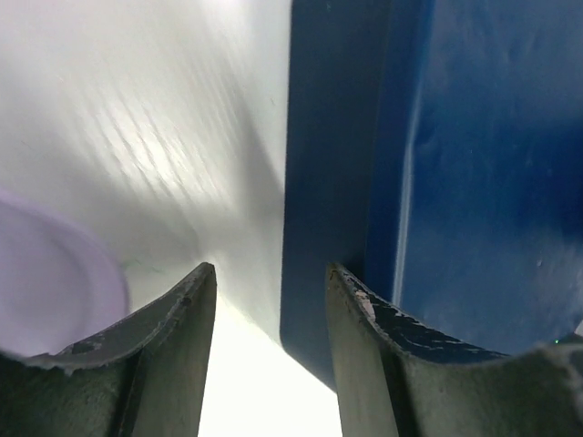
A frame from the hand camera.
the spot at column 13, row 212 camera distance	10.9 cm
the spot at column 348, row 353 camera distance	10.1 cm
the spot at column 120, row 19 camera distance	11.6 cm
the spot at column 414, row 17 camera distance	11.3 cm
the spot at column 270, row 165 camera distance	16.2 cm
